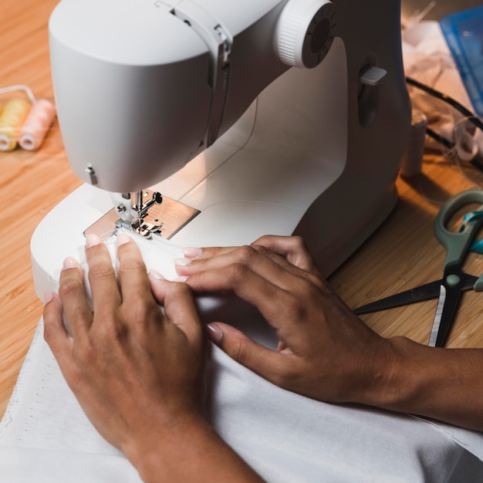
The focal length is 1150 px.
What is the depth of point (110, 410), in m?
0.67
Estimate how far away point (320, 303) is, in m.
0.71
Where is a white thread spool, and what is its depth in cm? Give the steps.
Position in the image: (414, 146)
Opposite edges: (409, 177), (420, 110)
Apparent span = sqrt((420 - 409)^2 + (177 - 110)^2) = 68 px
Physical span ≈ 5.8 cm
Depth = focal length * physical span / apparent span = 1150 * 5.8 / 68 = 98.1 cm
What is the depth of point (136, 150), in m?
0.70
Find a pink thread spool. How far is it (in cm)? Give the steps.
Position in the image: (36, 125)
Opposite edges: (25, 149), (48, 100)
Apparent span = sqrt((48 - 25)^2 + (149 - 100)^2) = 54 px
Physical span ≈ 4.8 cm
Depth = focal length * physical span / apparent span = 1150 * 4.8 / 54 = 102.2 cm
